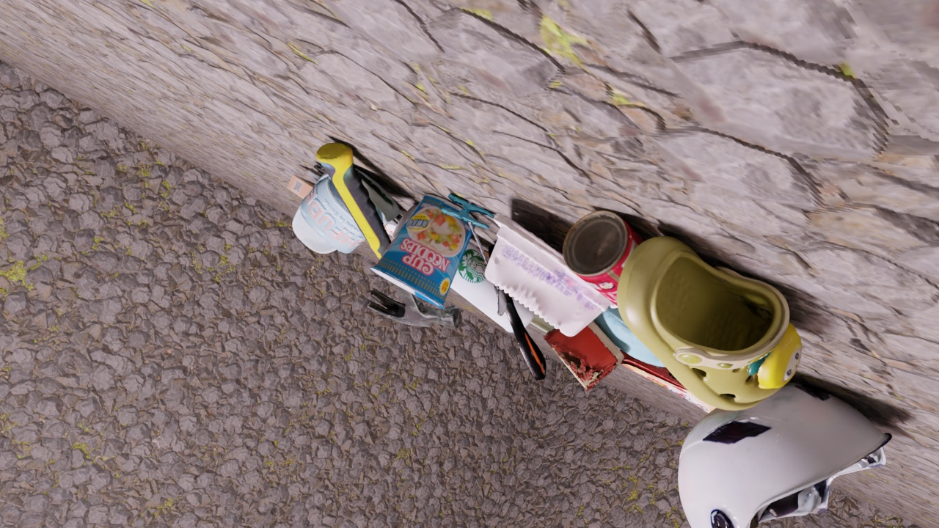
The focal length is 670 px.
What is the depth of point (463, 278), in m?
0.877
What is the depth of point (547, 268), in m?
0.633
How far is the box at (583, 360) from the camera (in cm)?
89.7
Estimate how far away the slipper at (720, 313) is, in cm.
48.8
